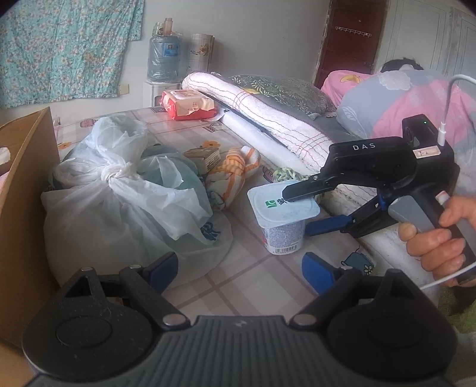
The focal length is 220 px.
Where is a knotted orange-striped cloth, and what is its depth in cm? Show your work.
Position in the image: (225, 180)
Edge pixels: (217, 165), (242, 185)
Apparent size = √((242 - 217)² + (185 - 165)²) = 32 px
True size ≈ 4.5 cm
Distance from the camera = focal length · true size / apparent size = 220 · 4.5 / 32 = 30.9 cm
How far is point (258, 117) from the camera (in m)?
0.479
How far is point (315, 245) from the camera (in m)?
0.271
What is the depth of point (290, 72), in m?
2.370
